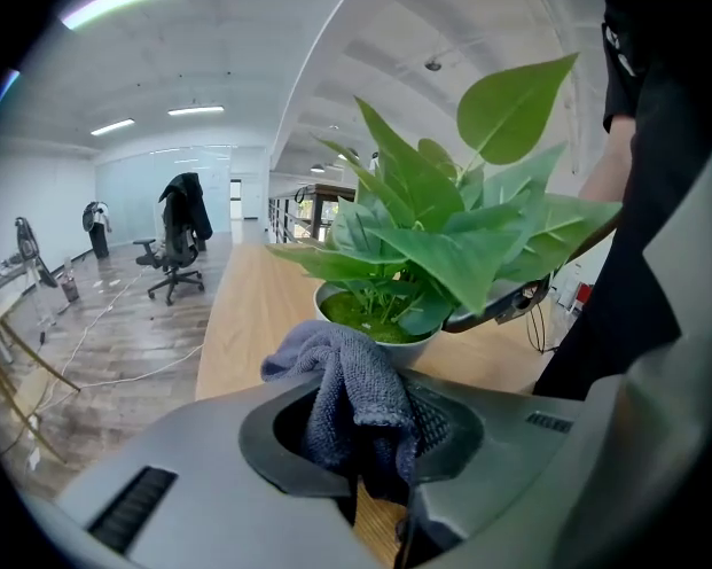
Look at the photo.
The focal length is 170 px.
Q1. Please report the distance between the lens and the point at (202, 221). A rough figure will do.
A1. 128 cm

Q2. Estimate the true distance between the point at (221, 350) and the point at (325, 219). A rough figure will do.
A2. 81 cm

Q3. Please verify whether the lens is less than 8 cm from the point at (221, 350). (Y/N)
A3. N

Q4. I want to know how far the point at (325, 219) is from the camera. A rough figure will do.
A4. 87 cm

Q5. does the camera sit more than 60 cm from the point at (304, 199)
(Y/N)
A5. Y

Q6. How far is the point at (304, 199) away from the point at (466, 156)? A rough figure will do.
A6. 658 cm

